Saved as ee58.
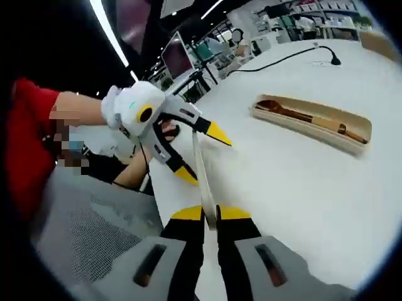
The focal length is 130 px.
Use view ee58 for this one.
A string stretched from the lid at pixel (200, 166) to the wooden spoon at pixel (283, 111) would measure 6.7 inches.
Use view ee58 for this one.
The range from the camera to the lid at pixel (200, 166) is 5.6 inches.
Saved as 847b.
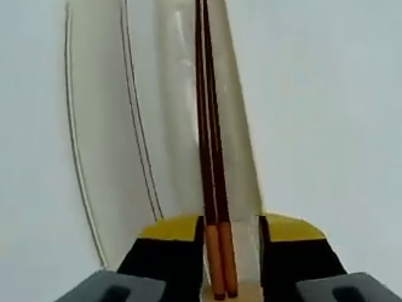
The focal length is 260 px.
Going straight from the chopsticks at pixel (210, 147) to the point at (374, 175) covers 5.6 inches.
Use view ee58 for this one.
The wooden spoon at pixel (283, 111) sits 7.8 inches from the camera.
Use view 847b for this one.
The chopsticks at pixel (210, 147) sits 6.6 inches from the camera.
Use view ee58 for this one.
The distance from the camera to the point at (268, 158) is 7.0 inches.
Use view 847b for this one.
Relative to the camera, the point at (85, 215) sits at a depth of 6.8 inches.
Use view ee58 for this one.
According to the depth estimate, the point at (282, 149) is 6.7 inches from the camera.
